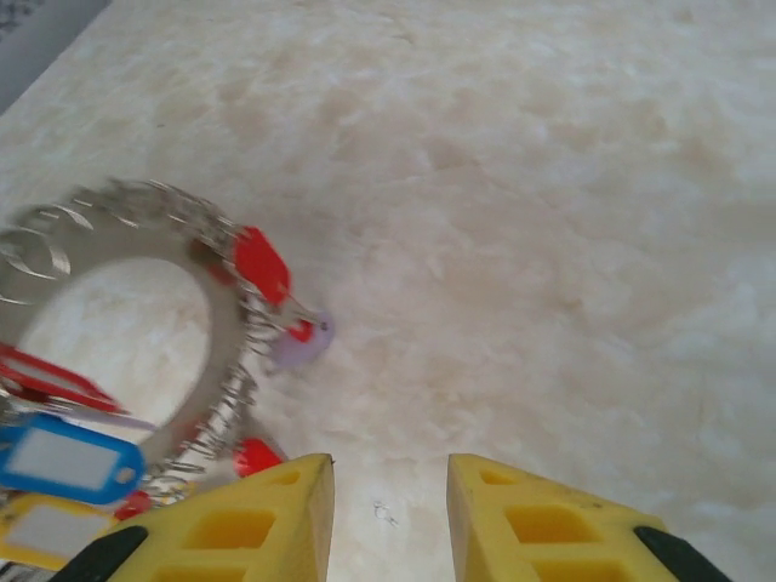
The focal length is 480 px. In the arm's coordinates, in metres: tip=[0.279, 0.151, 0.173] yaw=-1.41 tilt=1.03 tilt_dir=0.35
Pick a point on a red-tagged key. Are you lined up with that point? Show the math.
Red-tagged key: pixel (260, 268)
Spot straight below the gripper: (487, 540)
Error right in the image ≈ -0.080 m
Error up in the image ≈ 0.106 m
Image right, in the arm's axes = (cos(yaw), sin(yaw)) = (cos(-1.41), sin(-1.41)) = (0.160, -0.987)
Image up, in the arm's axes = (-sin(yaw), cos(yaw)) = (0.987, 0.160)
Move = error right × image right + error up × image up = -0.080 × (0.160, -0.987) + 0.106 × (0.987, 0.160) = (0.092, 0.096) m
Target = tip + move = (0.279, 0.151) + (0.092, 0.096) = (0.371, 0.247) m
Length of the move = √(0.092² + 0.096²) = 0.133 m
Lined up (within 0.02 m)? 0.133 ≥ 0.02, so no
